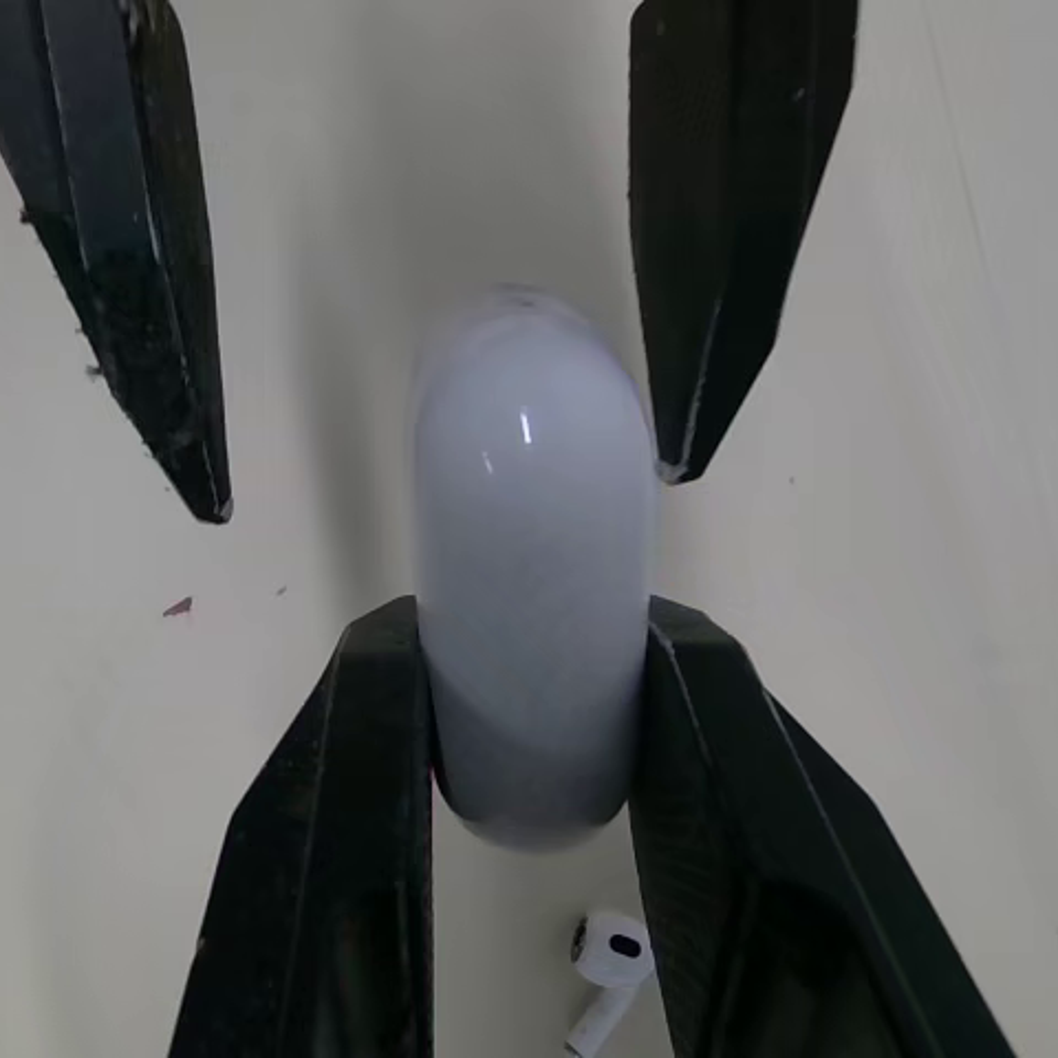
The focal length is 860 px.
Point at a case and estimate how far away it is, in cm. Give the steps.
Pixel: (534, 552)
Opposite edges: (415, 569), (651, 569)
Size in pixels = 651 - 415 = 236 px
True size: about 2.0 cm
Distance = focal length * true size / size in pixels = 860 * 2.0 / 236 = 7.3 cm
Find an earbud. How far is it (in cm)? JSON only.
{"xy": [607, 970], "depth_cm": 15.6}
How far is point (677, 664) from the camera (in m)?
0.072
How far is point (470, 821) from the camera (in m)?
0.080
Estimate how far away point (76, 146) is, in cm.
7.1
